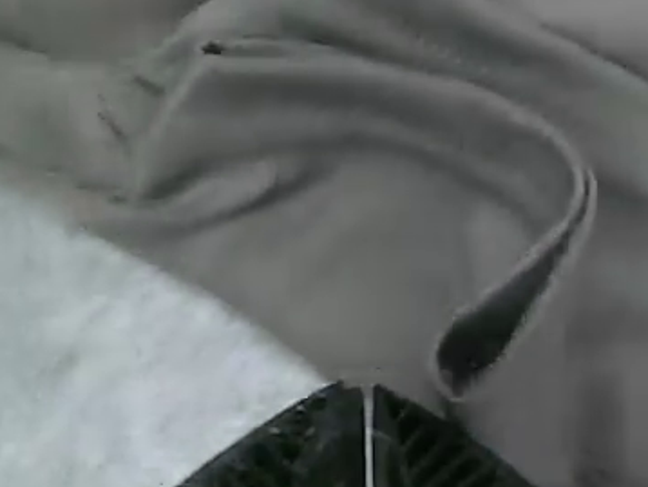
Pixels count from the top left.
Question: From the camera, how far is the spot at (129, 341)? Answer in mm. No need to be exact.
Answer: 177

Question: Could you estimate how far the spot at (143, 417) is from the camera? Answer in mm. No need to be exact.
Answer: 184

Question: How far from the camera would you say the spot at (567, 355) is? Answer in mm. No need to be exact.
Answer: 156

